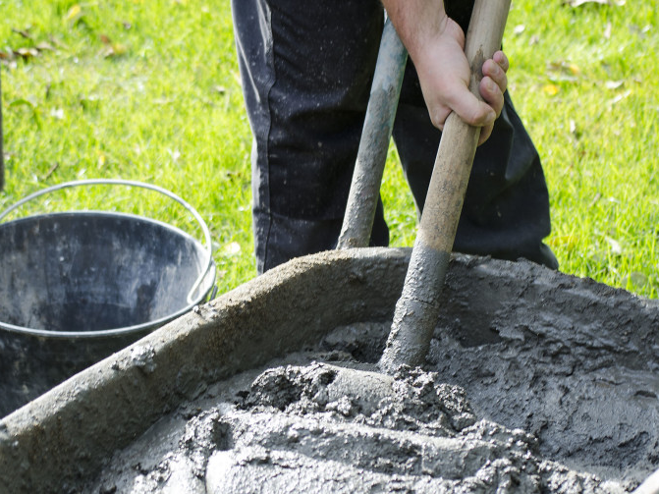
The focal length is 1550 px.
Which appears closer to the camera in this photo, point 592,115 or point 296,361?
point 296,361

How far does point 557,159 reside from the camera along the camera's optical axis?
713 centimetres

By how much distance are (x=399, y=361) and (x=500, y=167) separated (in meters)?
1.55

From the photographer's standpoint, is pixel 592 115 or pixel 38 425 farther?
pixel 592 115

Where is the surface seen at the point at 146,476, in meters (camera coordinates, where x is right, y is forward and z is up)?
(-0.31, 2.65, -0.39)

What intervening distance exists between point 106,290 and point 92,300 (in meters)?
0.06

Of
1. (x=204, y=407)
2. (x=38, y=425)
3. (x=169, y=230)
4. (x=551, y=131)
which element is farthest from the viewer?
(x=551, y=131)

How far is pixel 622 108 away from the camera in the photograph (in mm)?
7926

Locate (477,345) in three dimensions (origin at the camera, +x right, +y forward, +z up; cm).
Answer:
(34, 358, -23)

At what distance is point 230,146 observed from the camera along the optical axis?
23.7 ft

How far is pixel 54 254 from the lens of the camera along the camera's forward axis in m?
4.71

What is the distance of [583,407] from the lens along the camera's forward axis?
10.4ft

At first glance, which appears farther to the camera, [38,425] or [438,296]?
[438,296]

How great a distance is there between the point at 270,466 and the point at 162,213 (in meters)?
3.86

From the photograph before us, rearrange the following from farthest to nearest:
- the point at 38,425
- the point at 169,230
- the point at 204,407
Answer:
the point at 169,230, the point at 204,407, the point at 38,425

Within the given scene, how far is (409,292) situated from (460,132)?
357mm

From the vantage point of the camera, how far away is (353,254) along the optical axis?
3494 millimetres

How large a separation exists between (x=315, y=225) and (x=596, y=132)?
3137 millimetres

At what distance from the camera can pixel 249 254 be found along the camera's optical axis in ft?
19.4

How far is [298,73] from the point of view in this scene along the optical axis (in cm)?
432

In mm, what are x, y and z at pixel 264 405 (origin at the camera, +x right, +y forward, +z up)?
(-123, 2931, -299)

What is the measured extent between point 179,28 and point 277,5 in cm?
546

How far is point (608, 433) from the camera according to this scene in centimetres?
305
